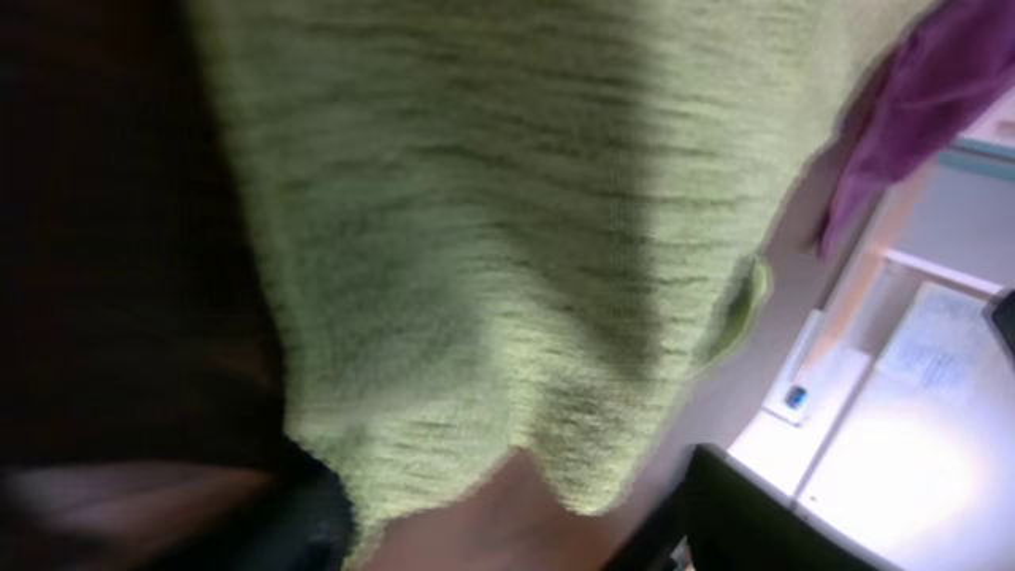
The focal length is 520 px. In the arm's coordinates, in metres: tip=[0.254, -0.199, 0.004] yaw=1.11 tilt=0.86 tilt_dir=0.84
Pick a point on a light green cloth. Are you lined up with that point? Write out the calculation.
Light green cloth: pixel (519, 159)
Where the gripper would land if lowered vertically: (458, 430)
Offset right in the picture ≈ 0.018 m
Offset up in the picture ≈ 0.051 m
Picture right, in the arm's axes = (cos(yaw), sin(yaw)) = (cos(1.11), sin(1.11)) = (0.445, 0.896)
Picture up, in the arm's axes = (-sin(yaw), cos(yaw)) = (-0.896, 0.445)
Move = offset right × picture right + offset up × picture up = 0.018 × (0.445, 0.896) + 0.051 × (-0.896, 0.445) = (-0.038, 0.039) m
Goal = tip + move = (0.254, -0.199) + (-0.038, 0.039) = (0.216, -0.160) m
Distance to move = √((-0.038)² + 0.039²) = 0.054 m
Lined up (within 0.02 m)? 0.054 ≥ 0.02, so no
